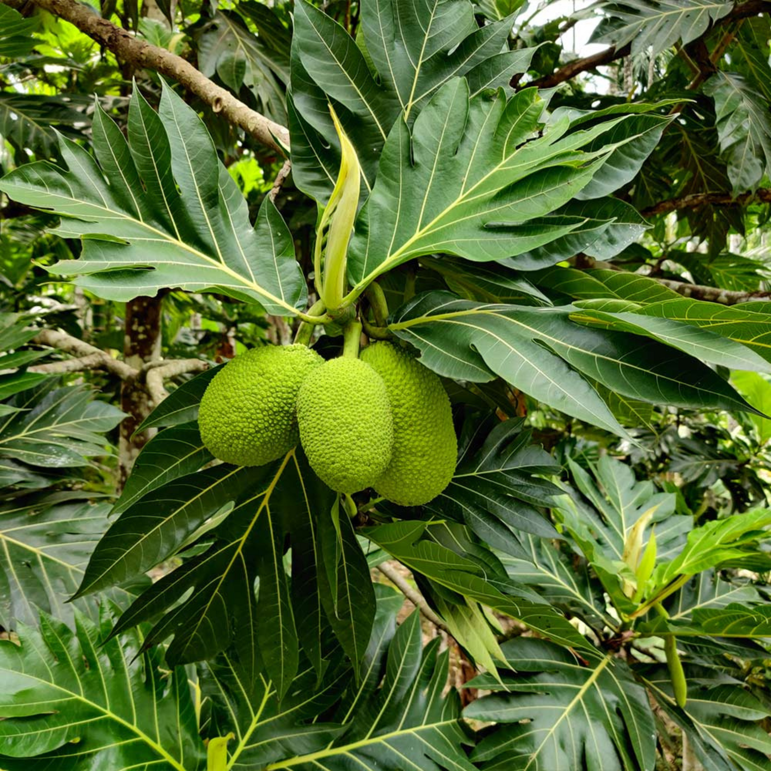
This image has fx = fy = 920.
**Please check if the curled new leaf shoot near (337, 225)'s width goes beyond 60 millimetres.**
No

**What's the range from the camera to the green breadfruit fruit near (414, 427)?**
989 millimetres, roughly.

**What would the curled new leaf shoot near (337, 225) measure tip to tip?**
Maybe 213 millimetres.

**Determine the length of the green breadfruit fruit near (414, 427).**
Roughly 170 millimetres at its longest.

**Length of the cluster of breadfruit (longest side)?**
I'd say 272 millimetres.

